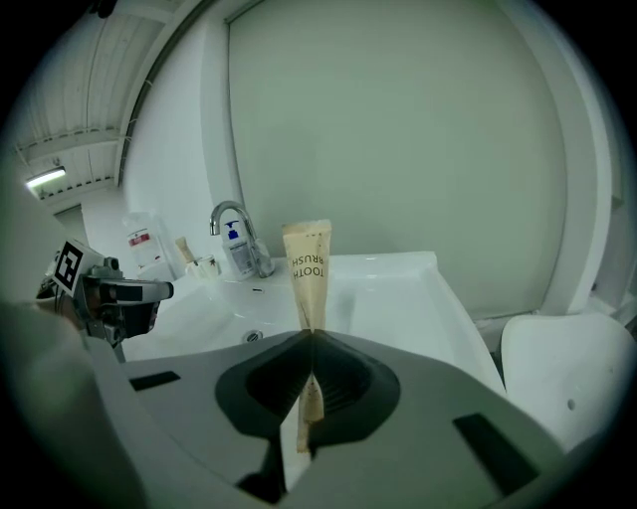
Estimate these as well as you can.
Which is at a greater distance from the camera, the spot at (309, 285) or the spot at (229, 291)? the spot at (229, 291)
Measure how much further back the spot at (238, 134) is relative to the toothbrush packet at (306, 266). approx. 41.8 centimeters
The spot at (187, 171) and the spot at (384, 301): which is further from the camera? the spot at (187, 171)
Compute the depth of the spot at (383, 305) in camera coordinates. approx. 29.1 centimeters
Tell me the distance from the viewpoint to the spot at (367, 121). approx. 38.4 centimeters
